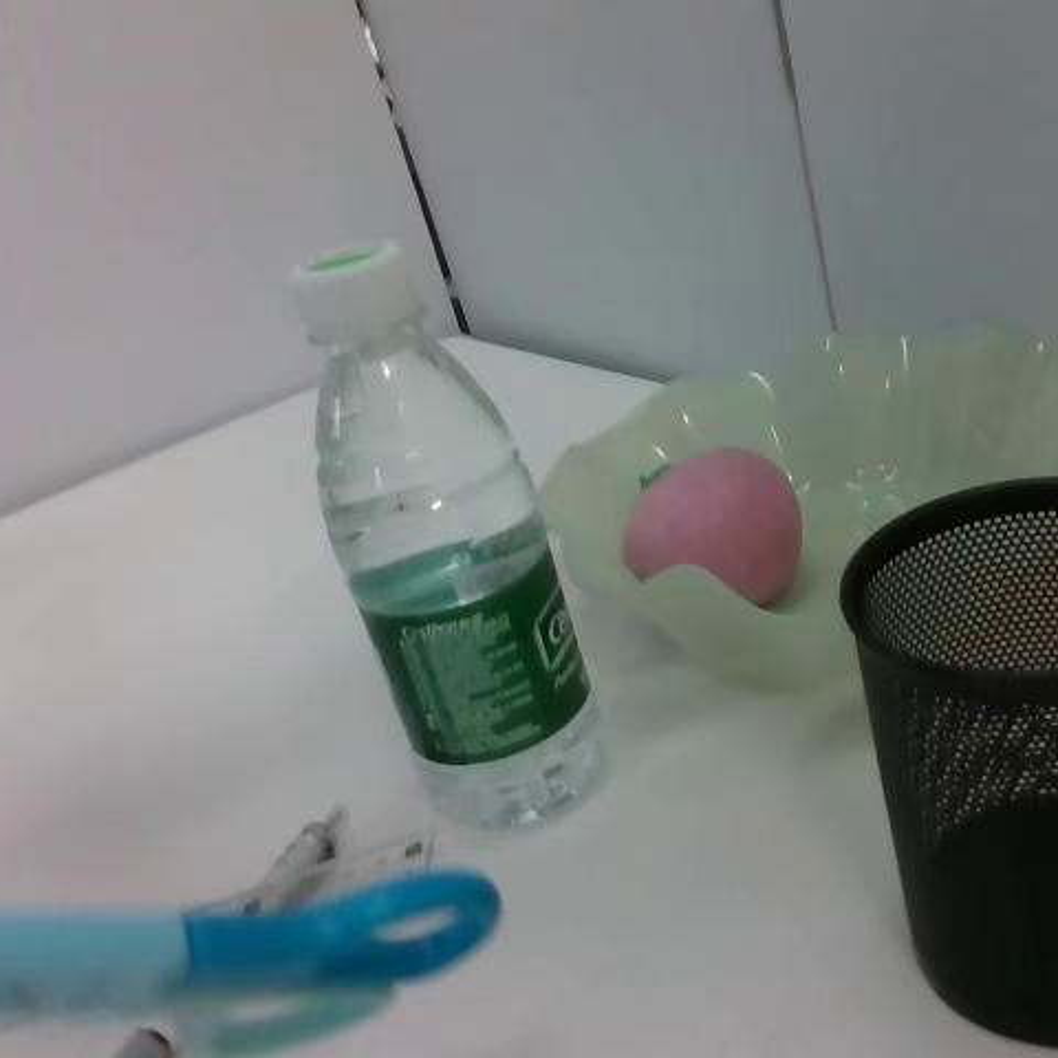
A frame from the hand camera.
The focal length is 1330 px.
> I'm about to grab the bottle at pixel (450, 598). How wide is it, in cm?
approximately 5.8 centimeters
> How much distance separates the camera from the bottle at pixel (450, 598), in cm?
approximately 37.5 centimeters
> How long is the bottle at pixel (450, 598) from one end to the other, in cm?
approximately 17.8 centimeters
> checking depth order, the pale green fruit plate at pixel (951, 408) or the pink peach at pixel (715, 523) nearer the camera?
the pink peach
